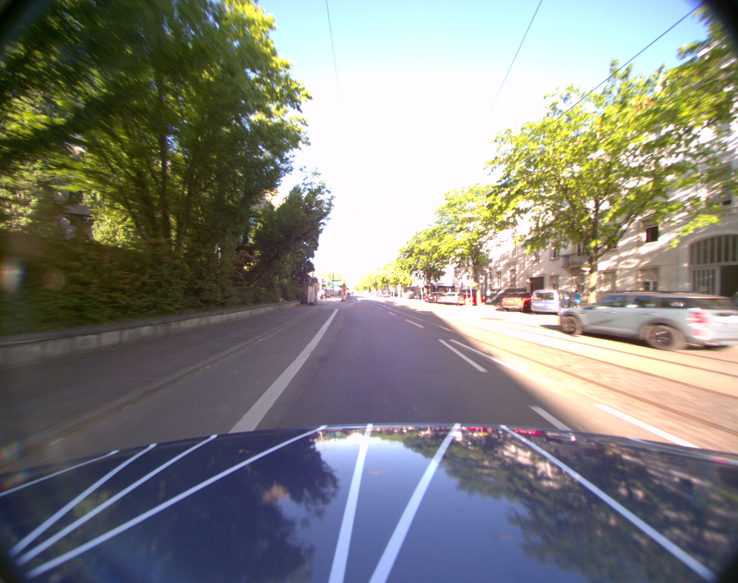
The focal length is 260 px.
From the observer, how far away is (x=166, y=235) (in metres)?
9.61

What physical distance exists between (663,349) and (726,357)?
6.99 feet

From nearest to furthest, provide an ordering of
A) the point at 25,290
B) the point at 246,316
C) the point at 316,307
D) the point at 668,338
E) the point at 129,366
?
the point at 129,366, the point at 25,290, the point at 668,338, the point at 246,316, the point at 316,307

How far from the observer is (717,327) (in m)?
5.86

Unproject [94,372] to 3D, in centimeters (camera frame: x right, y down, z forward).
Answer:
(-538, 152, 506)

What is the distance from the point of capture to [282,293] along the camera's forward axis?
76.2ft

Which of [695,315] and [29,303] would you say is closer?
[29,303]

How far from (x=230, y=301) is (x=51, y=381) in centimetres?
853

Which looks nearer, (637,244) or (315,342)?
(315,342)

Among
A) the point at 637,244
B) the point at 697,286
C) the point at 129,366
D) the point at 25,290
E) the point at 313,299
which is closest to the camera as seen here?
the point at 129,366

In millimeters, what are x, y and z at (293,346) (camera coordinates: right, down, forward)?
(-2399, 1618, 8054)

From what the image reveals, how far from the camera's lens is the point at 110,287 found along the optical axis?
6980 mm

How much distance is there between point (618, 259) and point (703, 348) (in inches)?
629

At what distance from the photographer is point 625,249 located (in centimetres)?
1787

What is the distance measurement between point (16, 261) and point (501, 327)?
16.0 meters

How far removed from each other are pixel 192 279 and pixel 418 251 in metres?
32.8

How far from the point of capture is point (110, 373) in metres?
5.09

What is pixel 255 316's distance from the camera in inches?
576

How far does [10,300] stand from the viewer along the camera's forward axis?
17.8 ft

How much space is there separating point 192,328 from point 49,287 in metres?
3.57

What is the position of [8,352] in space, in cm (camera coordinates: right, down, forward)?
(-636, 102, 455)

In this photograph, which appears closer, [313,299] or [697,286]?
[697,286]

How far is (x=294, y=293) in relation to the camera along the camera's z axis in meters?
24.9
